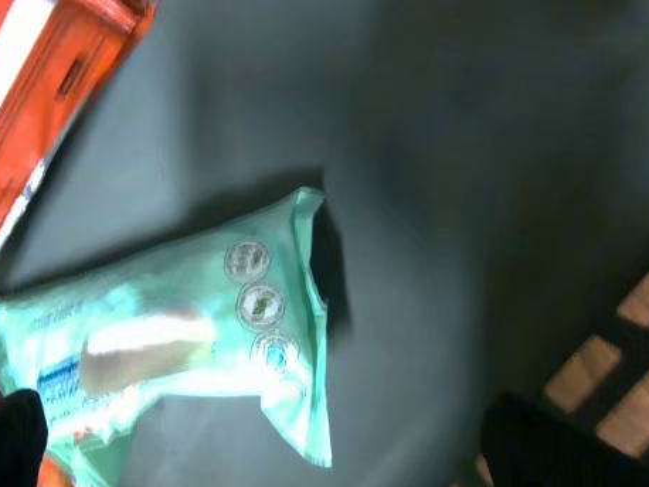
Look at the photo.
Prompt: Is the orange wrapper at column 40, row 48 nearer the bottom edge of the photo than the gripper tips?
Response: No.

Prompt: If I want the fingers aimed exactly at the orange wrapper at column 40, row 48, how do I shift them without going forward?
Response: Adjust 6.6 cm left and 6.8 cm up.

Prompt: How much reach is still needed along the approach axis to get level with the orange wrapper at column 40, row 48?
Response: 8.0 cm ahead.

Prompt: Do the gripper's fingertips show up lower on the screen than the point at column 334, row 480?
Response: No.

